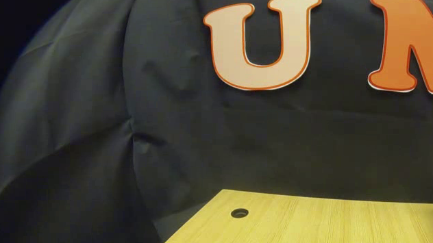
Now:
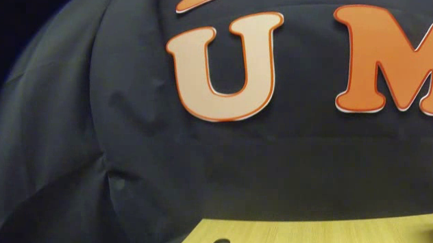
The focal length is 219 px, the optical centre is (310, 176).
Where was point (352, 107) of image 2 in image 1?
[384, 86]
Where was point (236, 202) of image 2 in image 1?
[259, 172]
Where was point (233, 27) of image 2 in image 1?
[271, 4]
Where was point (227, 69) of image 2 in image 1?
[263, 42]
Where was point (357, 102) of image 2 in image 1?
[389, 81]
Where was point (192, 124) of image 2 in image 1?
[224, 92]
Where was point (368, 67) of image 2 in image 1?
[402, 49]
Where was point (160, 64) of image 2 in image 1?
[195, 36]
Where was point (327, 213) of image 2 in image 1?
[349, 192]
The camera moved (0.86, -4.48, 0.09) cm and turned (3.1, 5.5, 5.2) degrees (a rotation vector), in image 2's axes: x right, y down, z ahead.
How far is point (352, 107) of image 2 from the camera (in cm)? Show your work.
Match in image 1: (384, 86)
Lens distortion: too large to triangulate
Estimated depth ~ 46.3 cm
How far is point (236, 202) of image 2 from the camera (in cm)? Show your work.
Match in image 1: (259, 172)
Lens distortion: too large to triangulate
Estimated depth ~ 57.9 cm
